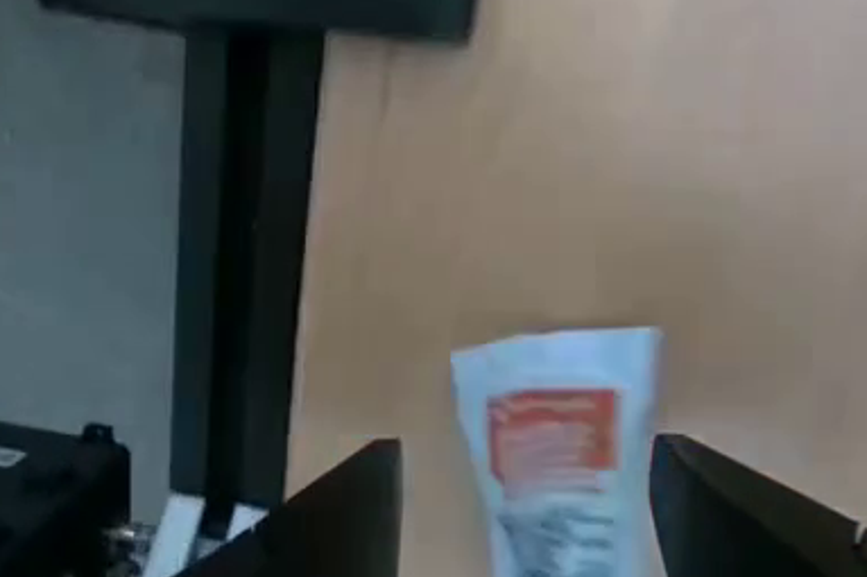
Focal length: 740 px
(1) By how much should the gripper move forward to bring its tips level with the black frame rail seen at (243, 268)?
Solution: 9 mm.
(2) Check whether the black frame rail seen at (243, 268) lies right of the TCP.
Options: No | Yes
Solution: No
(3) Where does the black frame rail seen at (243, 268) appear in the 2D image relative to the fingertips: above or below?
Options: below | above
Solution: above
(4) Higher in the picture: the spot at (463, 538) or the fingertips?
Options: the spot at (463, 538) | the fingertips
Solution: the fingertips
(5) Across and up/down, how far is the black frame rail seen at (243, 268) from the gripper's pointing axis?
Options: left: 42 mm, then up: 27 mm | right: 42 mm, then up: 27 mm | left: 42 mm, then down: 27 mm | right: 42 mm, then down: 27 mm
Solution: left: 42 mm, then up: 27 mm
